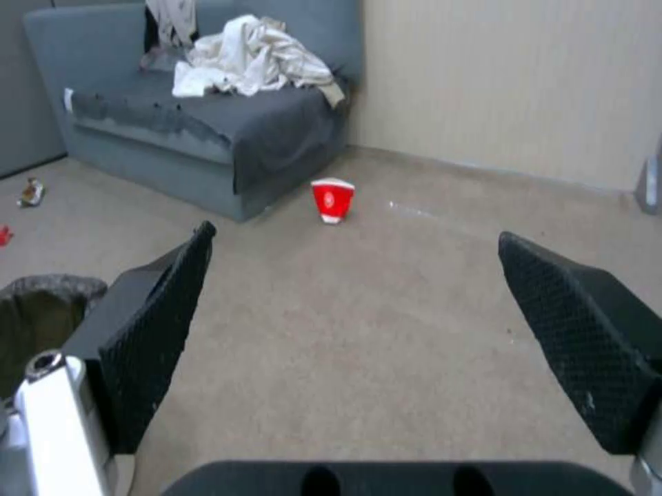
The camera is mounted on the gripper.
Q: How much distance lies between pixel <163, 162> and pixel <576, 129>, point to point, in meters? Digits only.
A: 1.582
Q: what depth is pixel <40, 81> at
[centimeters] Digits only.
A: 173.7
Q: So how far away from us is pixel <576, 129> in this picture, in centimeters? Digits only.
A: 123.3
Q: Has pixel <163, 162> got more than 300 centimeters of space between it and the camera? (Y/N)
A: N
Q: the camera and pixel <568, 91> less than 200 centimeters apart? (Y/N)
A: Y
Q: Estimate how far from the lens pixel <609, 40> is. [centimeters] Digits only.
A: 110.5
